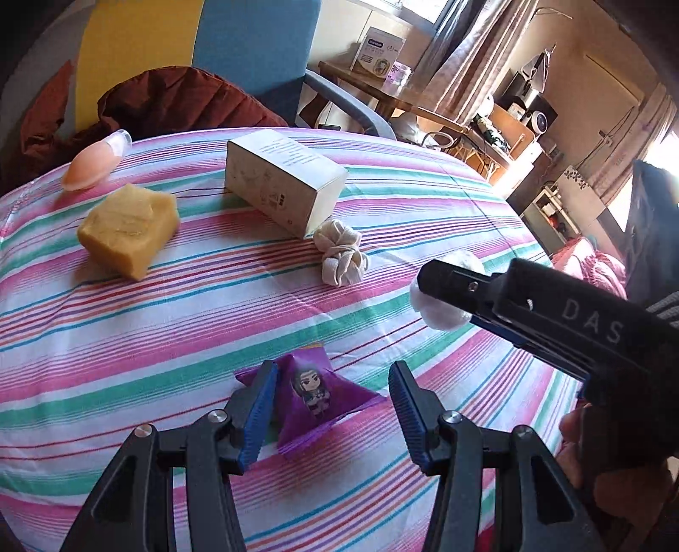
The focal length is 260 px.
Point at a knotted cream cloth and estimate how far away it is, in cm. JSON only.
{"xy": [342, 253], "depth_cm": 18.5}
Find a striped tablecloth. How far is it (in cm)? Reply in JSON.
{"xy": [170, 319], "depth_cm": 13.8}
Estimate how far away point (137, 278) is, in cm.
13.7
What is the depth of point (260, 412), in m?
0.086
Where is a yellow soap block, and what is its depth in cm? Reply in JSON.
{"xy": [127, 225], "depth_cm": 12.5}
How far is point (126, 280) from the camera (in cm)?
13.7
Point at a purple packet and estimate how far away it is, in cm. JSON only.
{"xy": [314, 399], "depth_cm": 12.7}
